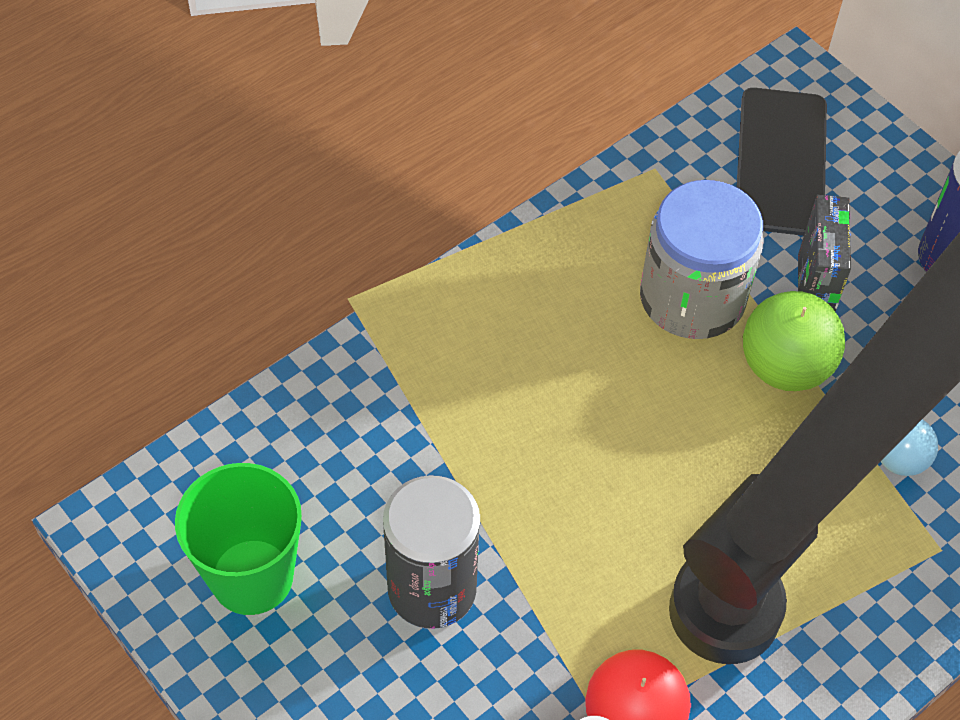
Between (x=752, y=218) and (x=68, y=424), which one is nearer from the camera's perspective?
(x=752, y=218)

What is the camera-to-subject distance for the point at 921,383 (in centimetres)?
82.0

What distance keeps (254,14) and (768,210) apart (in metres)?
1.327

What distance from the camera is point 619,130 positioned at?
2.409 metres

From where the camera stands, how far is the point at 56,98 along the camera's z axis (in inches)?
95.29

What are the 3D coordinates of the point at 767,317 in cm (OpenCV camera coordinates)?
(22.4, -3.3, 127.3)

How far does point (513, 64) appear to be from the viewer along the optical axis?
247.4cm

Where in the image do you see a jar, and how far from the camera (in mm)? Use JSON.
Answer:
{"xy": [701, 259], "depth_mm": 1250}

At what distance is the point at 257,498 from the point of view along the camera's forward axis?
1.188m

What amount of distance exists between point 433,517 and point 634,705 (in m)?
0.186

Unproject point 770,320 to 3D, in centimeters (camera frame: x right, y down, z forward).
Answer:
(22.5, -3.1, 127.0)

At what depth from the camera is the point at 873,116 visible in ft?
4.825

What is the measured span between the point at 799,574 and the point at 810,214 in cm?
33.6

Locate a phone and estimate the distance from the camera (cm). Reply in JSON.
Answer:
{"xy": [782, 155], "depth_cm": 143.4}

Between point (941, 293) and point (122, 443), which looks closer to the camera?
point (941, 293)

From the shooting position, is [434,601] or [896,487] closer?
[434,601]

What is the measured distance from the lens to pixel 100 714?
192.1 centimetres

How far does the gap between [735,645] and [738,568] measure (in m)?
0.117

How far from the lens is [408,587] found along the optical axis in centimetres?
114.4
